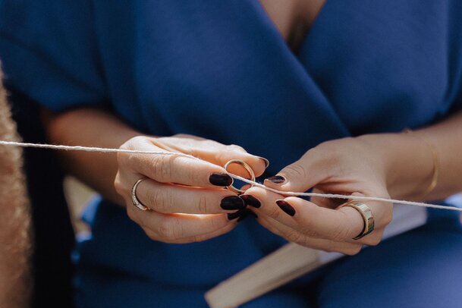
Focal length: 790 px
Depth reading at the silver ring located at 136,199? 53.5cm
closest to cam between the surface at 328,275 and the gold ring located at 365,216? the gold ring located at 365,216
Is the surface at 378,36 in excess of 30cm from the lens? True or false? true
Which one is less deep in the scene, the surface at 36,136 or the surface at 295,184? the surface at 295,184
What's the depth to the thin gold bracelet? 62.0cm
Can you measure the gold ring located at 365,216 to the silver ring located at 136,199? 15.4cm
